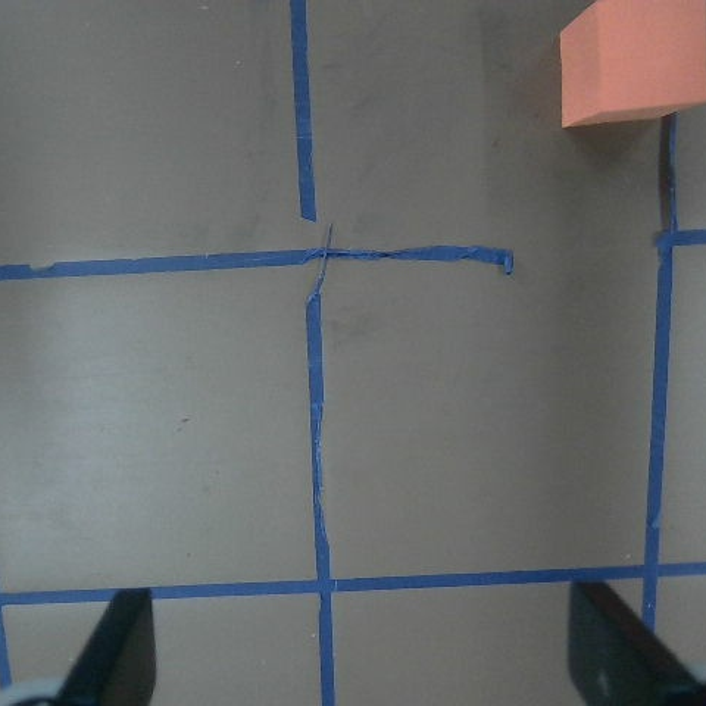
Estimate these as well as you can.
**For the gripper to line up with the orange block at (634, 55), what vertical move in the gripper frame is needed?**
Moving 20.1cm up aligns it.

**Compute the depth of the orange block at (634, 55) in camera coordinates.**
The depth is 37.9cm.

**Do I correct left or right to get aligned with the orange block at (634, 55)?**
I'm going with right.

